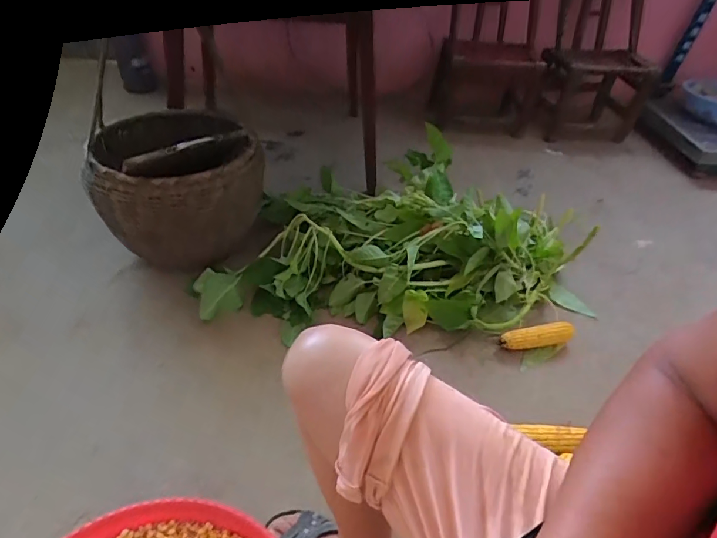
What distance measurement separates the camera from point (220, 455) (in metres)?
0.850

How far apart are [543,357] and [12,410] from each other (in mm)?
1101

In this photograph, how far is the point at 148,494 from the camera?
79.1 cm

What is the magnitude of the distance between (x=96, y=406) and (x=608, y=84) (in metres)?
2.339

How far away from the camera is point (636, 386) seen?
32.5 cm

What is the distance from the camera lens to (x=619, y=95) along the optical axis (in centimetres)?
218.2

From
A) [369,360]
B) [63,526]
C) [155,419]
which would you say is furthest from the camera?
[155,419]

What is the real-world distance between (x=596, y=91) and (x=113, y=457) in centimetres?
231.6

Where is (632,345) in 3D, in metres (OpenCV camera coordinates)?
(0.649, 0.182, 1.069)

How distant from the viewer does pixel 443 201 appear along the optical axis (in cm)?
118.9

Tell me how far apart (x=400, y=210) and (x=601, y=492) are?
90.8 cm

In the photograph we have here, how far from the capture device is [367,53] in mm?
1243

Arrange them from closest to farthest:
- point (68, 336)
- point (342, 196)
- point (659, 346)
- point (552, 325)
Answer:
point (659, 346)
point (68, 336)
point (552, 325)
point (342, 196)

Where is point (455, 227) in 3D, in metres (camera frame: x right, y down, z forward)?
(0.246, -0.105, 1.137)

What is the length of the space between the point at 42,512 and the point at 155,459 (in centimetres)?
18.2

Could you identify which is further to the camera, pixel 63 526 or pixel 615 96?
pixel 615 96

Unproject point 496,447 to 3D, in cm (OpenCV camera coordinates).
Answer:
(12.6, 16.3, 41.1)

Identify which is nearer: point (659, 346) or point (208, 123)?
point (659, 346)

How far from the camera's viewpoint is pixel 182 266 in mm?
1146

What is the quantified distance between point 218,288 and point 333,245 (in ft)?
0.951

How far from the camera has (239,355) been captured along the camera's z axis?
38.76 inches

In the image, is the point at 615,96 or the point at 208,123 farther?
the point at 615,96

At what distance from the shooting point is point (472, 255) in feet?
3.703
